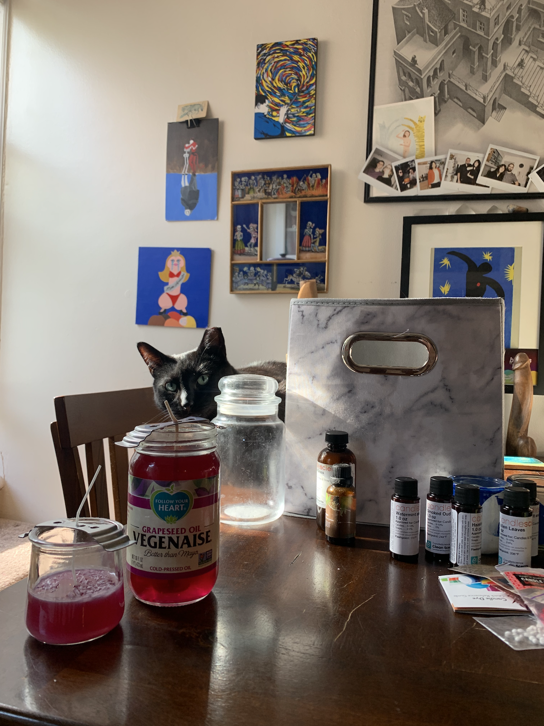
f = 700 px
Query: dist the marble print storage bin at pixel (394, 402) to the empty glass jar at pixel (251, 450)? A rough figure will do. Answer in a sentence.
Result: It's about 20 centimetres.
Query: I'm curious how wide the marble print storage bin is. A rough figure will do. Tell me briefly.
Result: Roughly 27 centimetres.
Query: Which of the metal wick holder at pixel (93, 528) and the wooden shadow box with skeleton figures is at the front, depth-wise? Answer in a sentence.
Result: It looks like the metal wick holder is nearer.
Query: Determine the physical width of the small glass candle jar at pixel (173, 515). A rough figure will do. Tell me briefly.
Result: Maybe 8 centimetres.
